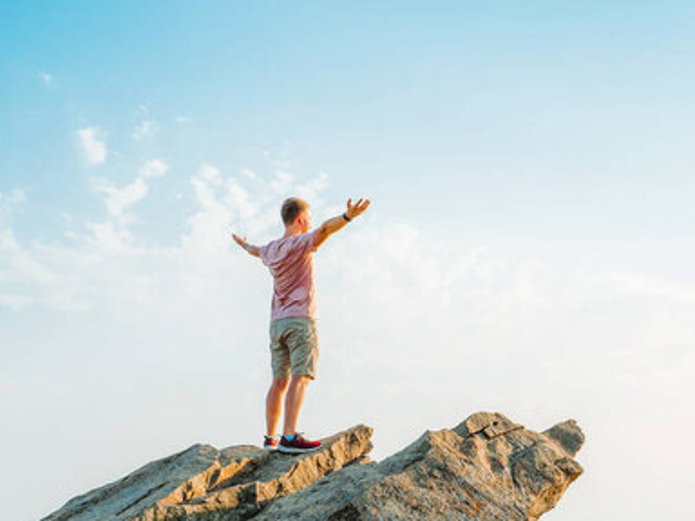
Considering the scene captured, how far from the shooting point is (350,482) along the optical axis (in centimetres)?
964

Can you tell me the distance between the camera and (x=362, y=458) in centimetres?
1276

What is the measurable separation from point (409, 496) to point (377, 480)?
0.49 metres

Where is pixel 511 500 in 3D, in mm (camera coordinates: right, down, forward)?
(2037, 2991, 9708)

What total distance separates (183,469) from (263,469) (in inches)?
45.1

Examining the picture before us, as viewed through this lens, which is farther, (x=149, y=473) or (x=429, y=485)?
(x=149, y=473)

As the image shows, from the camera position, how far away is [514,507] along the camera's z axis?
9.58m

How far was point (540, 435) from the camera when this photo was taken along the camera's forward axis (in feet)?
38.3

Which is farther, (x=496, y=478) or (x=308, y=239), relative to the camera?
(x=308, y=239)

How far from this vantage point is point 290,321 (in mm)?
12525

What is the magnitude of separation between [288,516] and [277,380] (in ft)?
11.9

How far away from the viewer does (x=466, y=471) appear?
32.2 ft

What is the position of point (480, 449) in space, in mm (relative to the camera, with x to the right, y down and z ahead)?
(1791, 2553, 10541)

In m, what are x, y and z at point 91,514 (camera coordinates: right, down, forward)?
(-3.46, 3.46, 11.07)

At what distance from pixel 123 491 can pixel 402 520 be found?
16.4 feet

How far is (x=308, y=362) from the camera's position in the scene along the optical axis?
12267mm

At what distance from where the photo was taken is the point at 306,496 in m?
9.75

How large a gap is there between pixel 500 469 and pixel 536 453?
2.55ft

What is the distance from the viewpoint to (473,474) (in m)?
9.81

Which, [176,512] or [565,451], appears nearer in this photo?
[176,512]

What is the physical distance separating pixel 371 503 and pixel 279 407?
421 centimetres
